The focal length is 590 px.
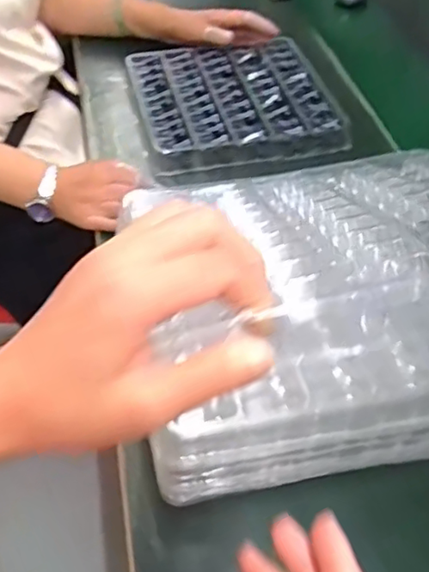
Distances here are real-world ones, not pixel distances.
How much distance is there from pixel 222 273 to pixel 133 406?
6.4 centimetres

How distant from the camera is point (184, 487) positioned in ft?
1.410

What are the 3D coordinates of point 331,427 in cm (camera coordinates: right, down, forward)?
(8.1, 9.8, 40.8)

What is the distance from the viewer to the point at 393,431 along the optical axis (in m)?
0.427

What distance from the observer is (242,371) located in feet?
0.808

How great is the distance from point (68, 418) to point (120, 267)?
0.211ft

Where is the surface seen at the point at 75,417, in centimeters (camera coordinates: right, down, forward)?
(-5.6, 5.3, 23.1)

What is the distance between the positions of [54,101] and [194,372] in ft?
2.476

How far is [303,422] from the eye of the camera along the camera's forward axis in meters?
0.402

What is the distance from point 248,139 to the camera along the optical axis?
74.8 cm

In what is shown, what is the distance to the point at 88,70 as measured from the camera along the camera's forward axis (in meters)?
0.951

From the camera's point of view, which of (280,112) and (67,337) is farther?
(280,112)

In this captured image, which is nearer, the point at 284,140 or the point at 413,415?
the point at 413,415

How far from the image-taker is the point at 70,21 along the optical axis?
0.978 m

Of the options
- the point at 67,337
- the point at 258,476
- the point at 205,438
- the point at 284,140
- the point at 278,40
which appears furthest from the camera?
the point at 278,40

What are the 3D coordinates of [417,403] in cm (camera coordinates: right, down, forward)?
(14.2, 8.3, 41.6)

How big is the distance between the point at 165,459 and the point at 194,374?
17.9 centimetres

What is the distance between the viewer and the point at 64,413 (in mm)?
231

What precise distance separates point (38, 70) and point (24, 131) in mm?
84

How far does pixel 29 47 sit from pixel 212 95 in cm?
25.5

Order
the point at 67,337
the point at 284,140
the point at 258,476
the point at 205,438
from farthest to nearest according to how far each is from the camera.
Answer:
the point at 284,140 > the point at 258,476 > the point at 205,438 > the point at 67,337

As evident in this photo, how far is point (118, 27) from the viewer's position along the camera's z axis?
3.132ft
